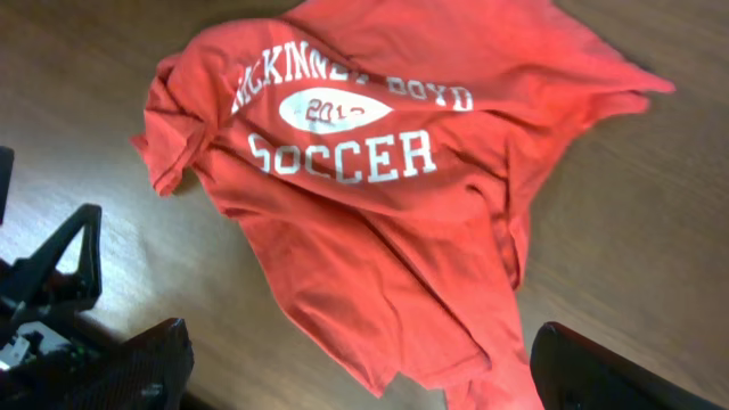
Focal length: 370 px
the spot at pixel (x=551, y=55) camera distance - 40.3 centimetres
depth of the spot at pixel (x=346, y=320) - 43.2 centimetres
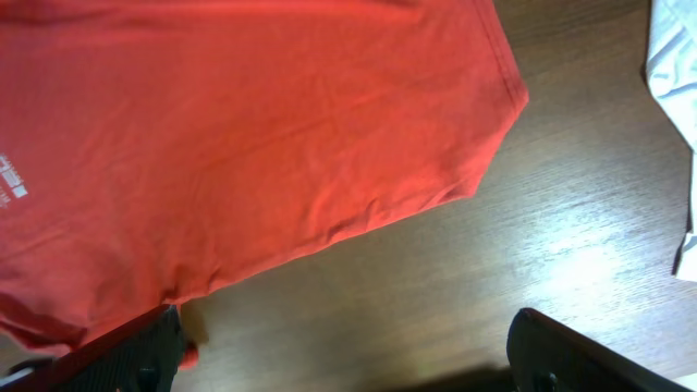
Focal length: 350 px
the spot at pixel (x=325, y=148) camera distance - 35.1 centimetres
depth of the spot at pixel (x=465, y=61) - 32.1 centimetres
